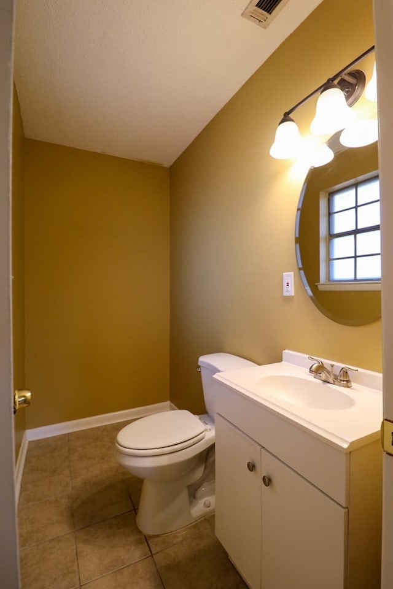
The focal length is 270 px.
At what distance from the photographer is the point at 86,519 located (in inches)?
57.4

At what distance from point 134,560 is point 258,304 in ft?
4.46

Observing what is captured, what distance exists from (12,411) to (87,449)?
6.11 ft

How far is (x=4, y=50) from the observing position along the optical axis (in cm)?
54

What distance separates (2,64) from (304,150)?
45.9 inches

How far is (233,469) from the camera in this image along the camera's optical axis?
1.07m

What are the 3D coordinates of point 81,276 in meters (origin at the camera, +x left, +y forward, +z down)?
(1.01, 2.40, -0.16)

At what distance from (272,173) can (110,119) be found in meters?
1.32

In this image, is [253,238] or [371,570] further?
[253,238]

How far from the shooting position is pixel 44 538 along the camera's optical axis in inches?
52.9

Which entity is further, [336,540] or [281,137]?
[281,137]

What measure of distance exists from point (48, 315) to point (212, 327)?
1.39 meters

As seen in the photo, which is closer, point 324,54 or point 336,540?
point 336,540

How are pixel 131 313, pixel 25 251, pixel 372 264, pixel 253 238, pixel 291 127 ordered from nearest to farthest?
pixel 372 264, pixel 291 127, pixel 253 238, pixel 25 251, pixel 131 313

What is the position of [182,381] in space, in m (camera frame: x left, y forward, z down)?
(0.13, 2.50, 0.80)

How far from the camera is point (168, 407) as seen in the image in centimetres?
276

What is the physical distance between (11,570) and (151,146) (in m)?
2.57

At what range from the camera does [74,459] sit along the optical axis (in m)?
1.99

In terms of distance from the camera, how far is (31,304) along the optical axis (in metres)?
2.22

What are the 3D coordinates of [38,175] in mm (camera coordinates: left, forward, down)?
(1294, 2232, -981)

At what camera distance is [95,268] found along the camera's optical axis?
2.45m

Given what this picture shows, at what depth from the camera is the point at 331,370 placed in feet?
3.67

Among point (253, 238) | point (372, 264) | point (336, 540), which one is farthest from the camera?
point (253, 238)
